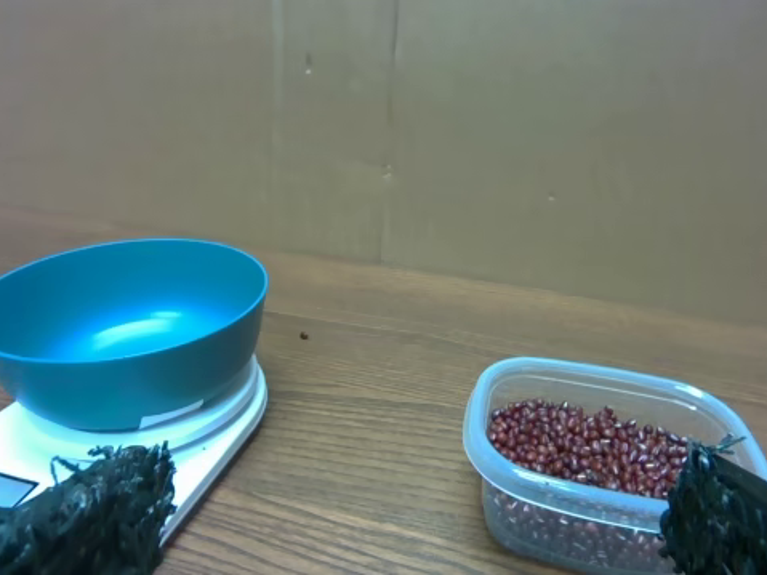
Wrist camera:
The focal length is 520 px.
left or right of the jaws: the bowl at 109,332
left
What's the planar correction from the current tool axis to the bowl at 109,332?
left: 23.3 centimeters, then down: 11.6 centimeters
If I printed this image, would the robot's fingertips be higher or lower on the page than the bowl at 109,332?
lower
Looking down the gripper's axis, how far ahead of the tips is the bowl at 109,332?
25.3 centimeters
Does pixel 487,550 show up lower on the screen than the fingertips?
yes
